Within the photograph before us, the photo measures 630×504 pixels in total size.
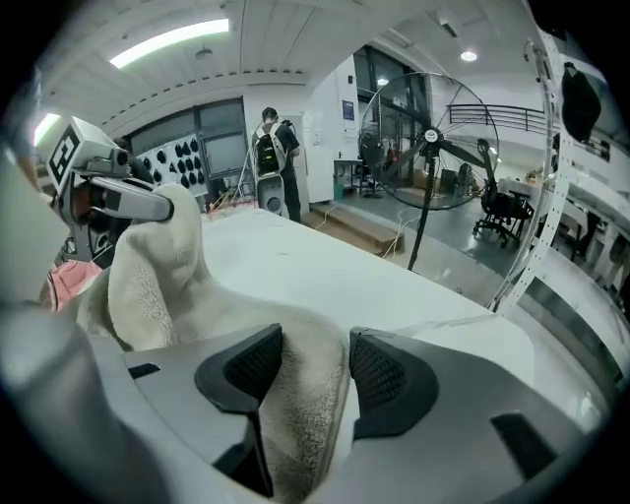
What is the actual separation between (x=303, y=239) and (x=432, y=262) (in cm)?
153.7

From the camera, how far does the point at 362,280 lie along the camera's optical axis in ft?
0.540

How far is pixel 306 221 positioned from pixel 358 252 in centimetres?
222.9

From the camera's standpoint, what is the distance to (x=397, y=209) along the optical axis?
2093mm

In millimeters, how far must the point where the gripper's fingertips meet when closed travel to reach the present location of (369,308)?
62

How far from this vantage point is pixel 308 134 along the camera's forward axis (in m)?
2.208

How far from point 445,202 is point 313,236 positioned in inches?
34.24

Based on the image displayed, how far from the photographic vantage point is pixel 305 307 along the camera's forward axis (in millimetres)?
141

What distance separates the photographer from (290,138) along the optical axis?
4.462 feet

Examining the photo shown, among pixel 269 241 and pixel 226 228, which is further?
pixel 226 228

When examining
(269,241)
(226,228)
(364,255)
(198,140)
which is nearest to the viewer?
(364,255)

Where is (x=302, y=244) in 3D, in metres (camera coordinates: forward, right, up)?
(0.250, -0.022, 0.018)

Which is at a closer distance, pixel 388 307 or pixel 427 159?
pixel 388 307

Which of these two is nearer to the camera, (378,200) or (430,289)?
(430,289)

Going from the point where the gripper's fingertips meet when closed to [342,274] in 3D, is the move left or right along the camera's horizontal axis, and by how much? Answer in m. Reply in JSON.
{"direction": "right", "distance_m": 0.039}

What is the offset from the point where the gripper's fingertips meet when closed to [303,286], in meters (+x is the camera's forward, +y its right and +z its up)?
(0.057, -0.007, 0.018)

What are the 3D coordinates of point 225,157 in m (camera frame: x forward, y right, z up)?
(2.372, -1.778, 1.933)

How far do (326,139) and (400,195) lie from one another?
8.505 feet

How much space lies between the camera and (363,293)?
14.7 centimetres

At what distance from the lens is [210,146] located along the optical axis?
2150 mm

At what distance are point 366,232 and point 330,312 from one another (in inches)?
63.70

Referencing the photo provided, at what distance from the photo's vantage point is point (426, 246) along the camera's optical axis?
1.288 meters

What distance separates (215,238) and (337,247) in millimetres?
281

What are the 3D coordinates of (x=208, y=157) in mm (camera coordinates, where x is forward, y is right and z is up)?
(2228, -2113, 1938)

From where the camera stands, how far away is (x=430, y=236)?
125.0 centimetres

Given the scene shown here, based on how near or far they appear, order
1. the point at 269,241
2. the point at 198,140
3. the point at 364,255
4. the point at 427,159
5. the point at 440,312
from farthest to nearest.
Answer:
the point at 198,140 → the point at 427,159 → the point at 269,241 → the point at 364,255 → the point at 440,312
